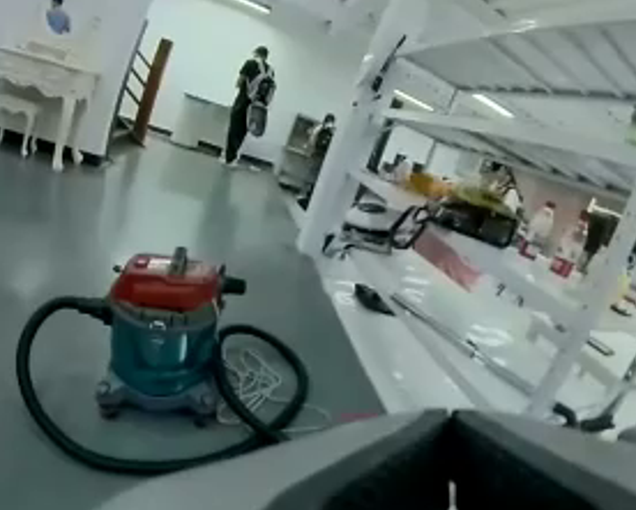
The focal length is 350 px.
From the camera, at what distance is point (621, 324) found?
73.1 cm

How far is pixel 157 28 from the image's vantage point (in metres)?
4.622

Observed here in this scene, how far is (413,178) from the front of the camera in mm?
2077

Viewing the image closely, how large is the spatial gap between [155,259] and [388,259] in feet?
4.258

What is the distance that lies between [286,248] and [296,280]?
1.729ft

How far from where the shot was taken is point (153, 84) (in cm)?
404.6

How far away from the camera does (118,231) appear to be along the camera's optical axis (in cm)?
205.0

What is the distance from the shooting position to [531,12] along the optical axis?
2258 millimetres

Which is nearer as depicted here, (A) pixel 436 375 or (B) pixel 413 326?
(B) pixel 413 326

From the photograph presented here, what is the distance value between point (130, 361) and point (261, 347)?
1.906 feet

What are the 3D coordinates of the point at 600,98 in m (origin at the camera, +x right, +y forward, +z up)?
(1.242, 1.139, 0.744)

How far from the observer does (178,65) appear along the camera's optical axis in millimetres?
4906

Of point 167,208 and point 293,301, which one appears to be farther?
point 167,208

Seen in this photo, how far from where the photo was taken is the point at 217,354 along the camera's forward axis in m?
1.178

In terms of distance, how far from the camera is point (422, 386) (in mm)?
1653

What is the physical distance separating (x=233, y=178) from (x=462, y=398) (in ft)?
11.670

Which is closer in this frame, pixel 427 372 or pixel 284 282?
pixel 427 372

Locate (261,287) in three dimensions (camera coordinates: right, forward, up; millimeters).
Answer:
(-309, 1978, -175)

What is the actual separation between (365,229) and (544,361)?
1197mm

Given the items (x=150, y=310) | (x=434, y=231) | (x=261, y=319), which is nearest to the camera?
(x=150, y=310)

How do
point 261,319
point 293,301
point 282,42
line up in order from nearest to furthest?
point 261,319
point 293,301
point 282,42

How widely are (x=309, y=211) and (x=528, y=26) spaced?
6.231 feet

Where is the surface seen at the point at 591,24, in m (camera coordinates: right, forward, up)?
(0.769, 0.700, 0.723)
